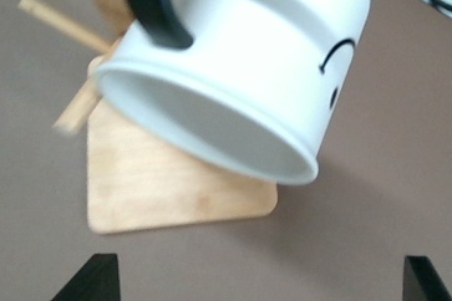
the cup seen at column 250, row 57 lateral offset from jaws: 0.3 centimeters left.
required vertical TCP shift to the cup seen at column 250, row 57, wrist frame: 7.6 centimeters up.
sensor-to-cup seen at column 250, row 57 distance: 16.2 centimeters.
